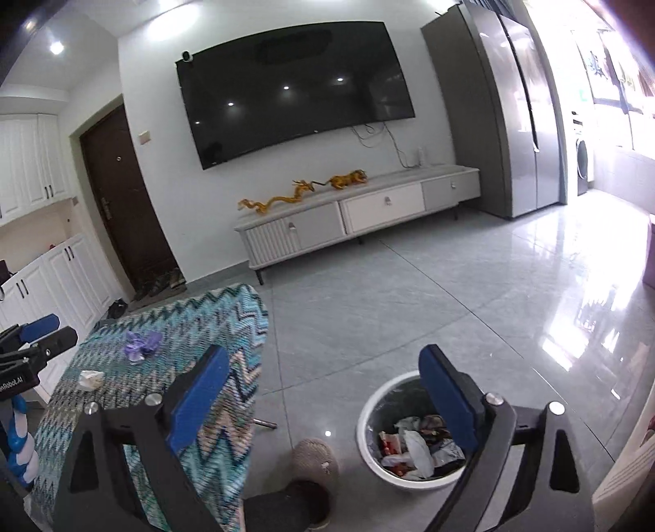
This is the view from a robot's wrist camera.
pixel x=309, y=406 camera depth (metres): 0.73
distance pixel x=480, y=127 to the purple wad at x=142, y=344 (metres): 2.15
